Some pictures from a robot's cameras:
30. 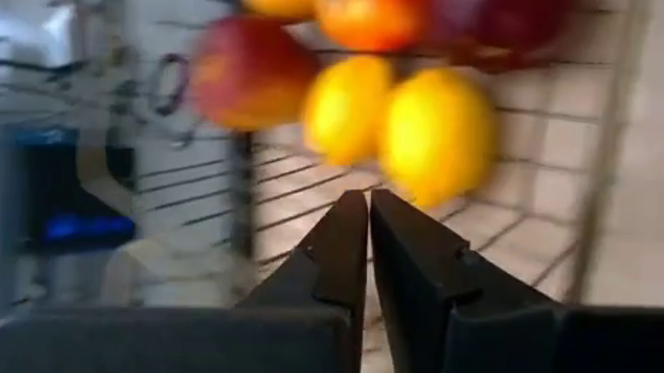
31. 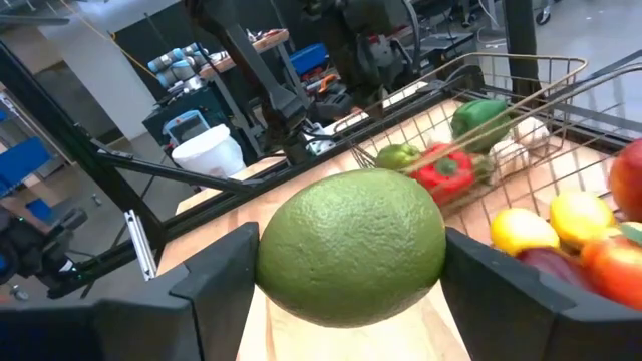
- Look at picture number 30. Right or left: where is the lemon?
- right
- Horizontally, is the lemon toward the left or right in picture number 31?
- right
